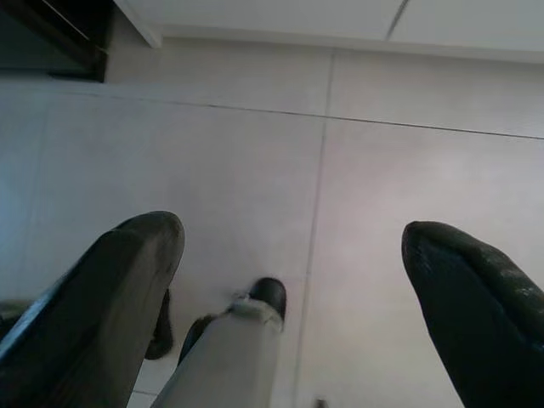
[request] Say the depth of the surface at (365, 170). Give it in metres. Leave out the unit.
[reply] 0.631
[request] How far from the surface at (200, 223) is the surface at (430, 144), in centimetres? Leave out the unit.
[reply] 44.9
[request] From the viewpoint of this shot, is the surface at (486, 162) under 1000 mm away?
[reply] yes
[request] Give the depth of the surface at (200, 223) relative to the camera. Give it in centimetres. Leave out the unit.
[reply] 64.4
